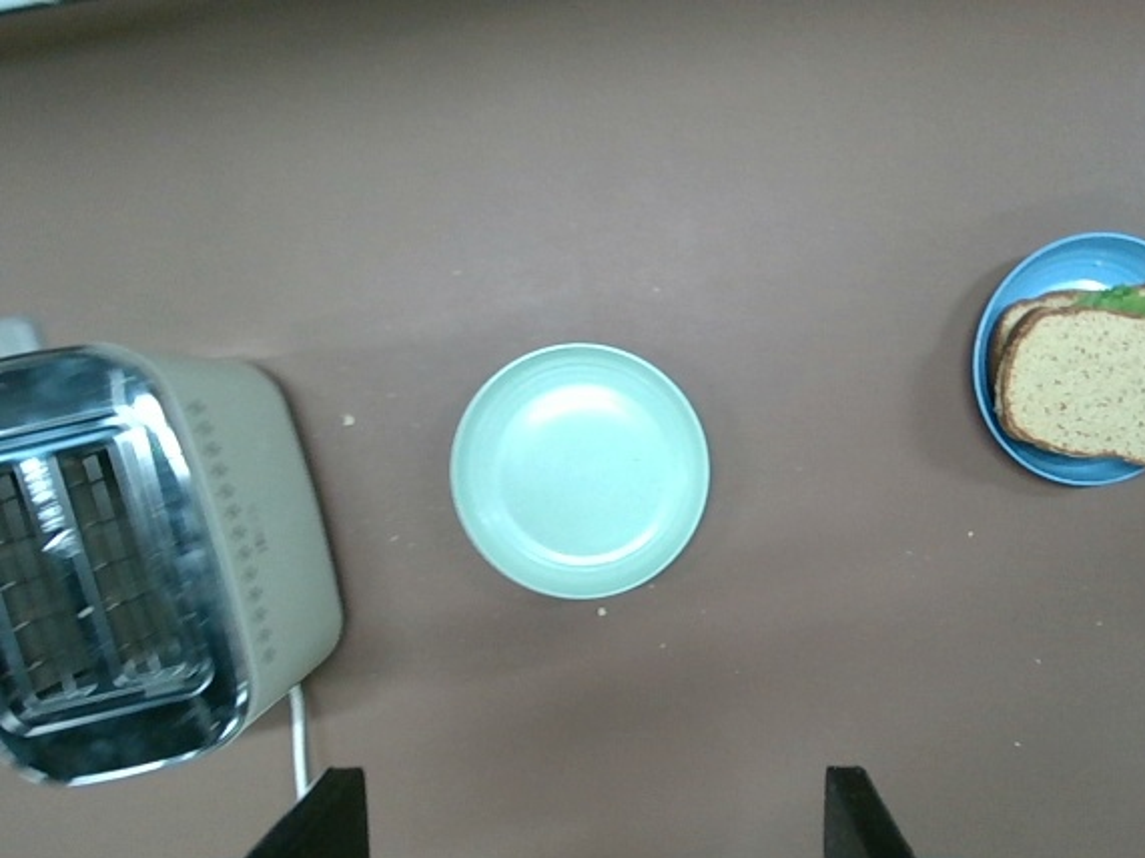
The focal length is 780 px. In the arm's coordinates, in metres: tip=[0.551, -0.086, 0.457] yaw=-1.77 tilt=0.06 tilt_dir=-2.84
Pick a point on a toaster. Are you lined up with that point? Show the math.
Toaster: pixel (171, 590)
Going straight down, the gripper lands at: (618, 486)
Error right in the picture ≈ -0.258 m
Error up in the picture ≈ -0.030 m
Picture right, in the arm's axes = (cos(yaw), sin(yaw)) = (cos(-1.77), sin(-1.77)) = (-0.198, -0.980)
Picture up, in the arm's axes = (-sin(yaw), cos(yaw)) = (0.980, -0.198)
Move = error right · picture right + error up · picture up = -0.258 · (-0.198, -0.980) + (-0.030) · (0.980, -0.198) = (0.022, 0.259) m
Goal = tip + move = (0.551, -0.086) + (0.022, 0.259) = (0.573, 0.173) m
Distance to move = √(0.022² + 0.259²) = 0.260 m
Lined up (within 0.02 m)? 0.260 ≥ 0.02, so no
